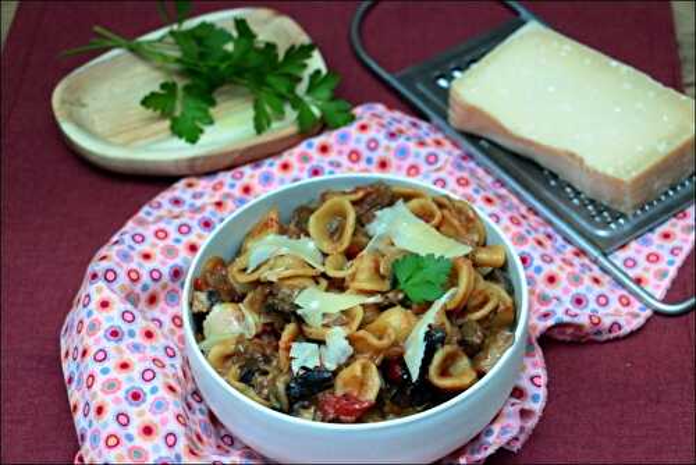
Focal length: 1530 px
How much distance separates the camera from the shaved parmesan flake at (414, 233)? Report lengths in mm.
732 millimeters
Compute the depth of the diced tomato at (341, 407) in camera coordinates. Report lengths in mm.
679 millimeters
whats closer to the camera the parsley leaf garnish at (422, 276) or the spot at (389, 162)
The parsley leaf garnish at (422, 276)
1500 millimeters — is the spot at (306, 195) closer than that to the camera? True or false?
True
How far is the spot at (149, 334) from me, looking through this camera? Report lengths in mm.
760 millimeters
How far is the spot at (63, 300) from me, looking through this camera? Report lengths in mm.
836 millimeters
I want to know how far the shaved parmesan flake at (414, 233) is from the diced tomato at (341, 407). Report lengths in mm.
100 millimeters
